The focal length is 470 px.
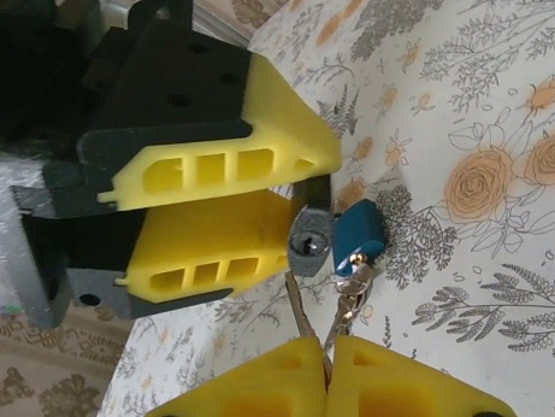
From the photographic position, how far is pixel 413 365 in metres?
0.078

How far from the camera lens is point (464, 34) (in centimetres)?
29.2

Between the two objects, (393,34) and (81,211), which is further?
(393,34)

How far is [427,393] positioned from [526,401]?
5.03 inches

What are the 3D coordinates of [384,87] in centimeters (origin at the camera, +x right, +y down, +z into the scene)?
(8.2, -9.2, 34.9)

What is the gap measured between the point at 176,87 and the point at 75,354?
639 millimetres

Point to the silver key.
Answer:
(299,310)

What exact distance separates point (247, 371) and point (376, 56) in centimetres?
35.1

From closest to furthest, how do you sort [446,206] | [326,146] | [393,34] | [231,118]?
1. [231,118]
2. [326,146]
3. [446,206]
4. [393,34]

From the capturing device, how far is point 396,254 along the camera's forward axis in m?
0.261

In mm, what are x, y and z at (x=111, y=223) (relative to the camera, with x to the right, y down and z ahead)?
(-51, 4, 150)

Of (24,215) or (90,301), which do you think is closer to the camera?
(24,215)

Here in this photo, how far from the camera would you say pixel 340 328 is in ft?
0.897

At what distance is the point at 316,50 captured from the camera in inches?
19.89

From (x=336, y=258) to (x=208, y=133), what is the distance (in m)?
0.187

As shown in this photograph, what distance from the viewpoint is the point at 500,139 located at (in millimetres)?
230

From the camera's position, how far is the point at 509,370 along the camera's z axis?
17.8cm

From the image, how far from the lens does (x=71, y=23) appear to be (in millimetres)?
132
